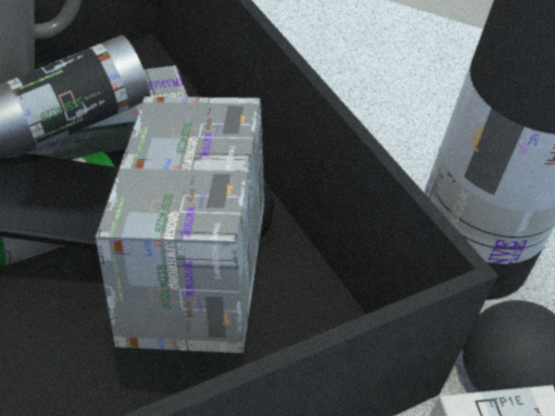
Q1. Depth to the ball at (519, 349), please. [inches]
A1. Around 22.3 inches

Q2. The bottle at (46, 105) and the box at (185, 225): which is further from the camera?
A2. The bottle

Q3. Does the surface at (213, 71) appear closer to the camera than the surface at (154, 155) in this picture? Answer yes or no.
A3. No

Q4. Which is closer to where the photo was taken from, the surface at (6, 213) or the surface at (135, 116)?
A4. The surface at (6, 213)

Q5. Please determine how far apart the box at (185, 225) and the surface at (399, 287) are. [inches]
A5. Around 7.2 inches

